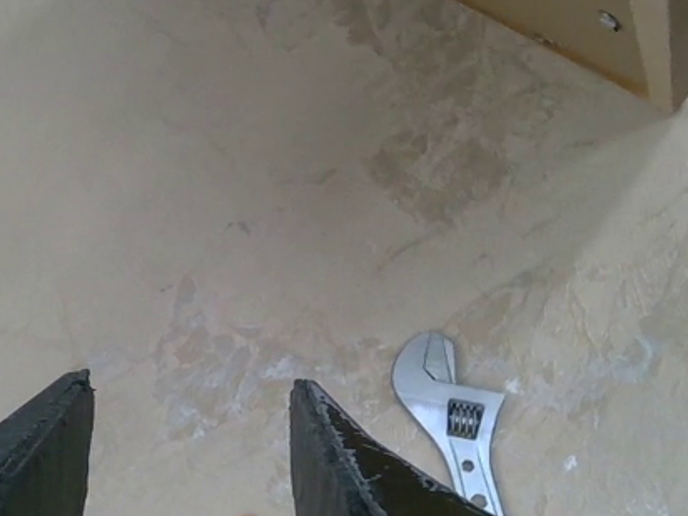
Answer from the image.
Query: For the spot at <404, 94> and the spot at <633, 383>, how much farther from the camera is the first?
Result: Depth difference is 8.4 cm.
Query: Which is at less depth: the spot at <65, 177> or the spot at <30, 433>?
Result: Should be the spot at <30, 433>.
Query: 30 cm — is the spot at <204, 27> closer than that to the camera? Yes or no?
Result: no
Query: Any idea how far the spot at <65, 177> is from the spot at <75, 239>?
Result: They're about 5.6 cm apart.
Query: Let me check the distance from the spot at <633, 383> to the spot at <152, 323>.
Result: Estimated: 31.1 cm.
